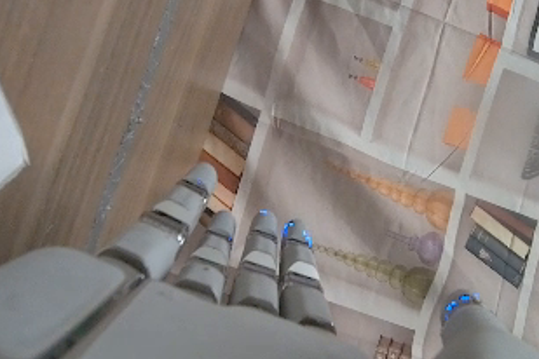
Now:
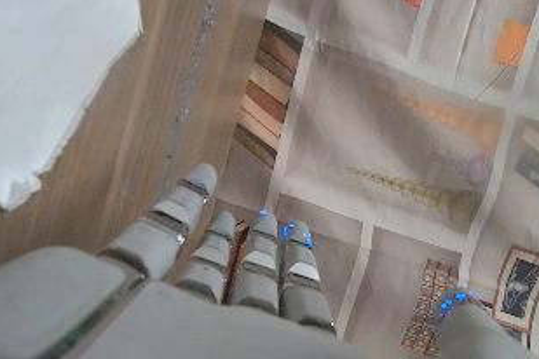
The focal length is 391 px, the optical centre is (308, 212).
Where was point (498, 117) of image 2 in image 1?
[448, 196]
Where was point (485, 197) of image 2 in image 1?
[437, 275]
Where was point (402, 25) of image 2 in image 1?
[356, 105]
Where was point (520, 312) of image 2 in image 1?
out of view
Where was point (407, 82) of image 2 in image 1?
[360, 159]
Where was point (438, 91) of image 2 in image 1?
[391, 169]
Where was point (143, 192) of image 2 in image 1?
hidden
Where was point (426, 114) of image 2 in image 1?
[379, 190]
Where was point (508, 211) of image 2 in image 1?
[459, 289]
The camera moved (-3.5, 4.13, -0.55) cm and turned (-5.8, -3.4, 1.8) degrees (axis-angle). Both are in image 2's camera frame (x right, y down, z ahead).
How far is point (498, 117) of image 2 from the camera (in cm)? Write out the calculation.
Same point in image 1: (448, 196)
Lens distortion: small, but non-square pixels can throw off triangulation
Estimated depth ≈ 56.5 cm
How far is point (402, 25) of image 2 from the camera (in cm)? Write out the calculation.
Same point in image 1: (356, 105)
Lens distortion: small, but non-square pixels can throw off triangulation
Estimated depth ≈ 55.0 cm
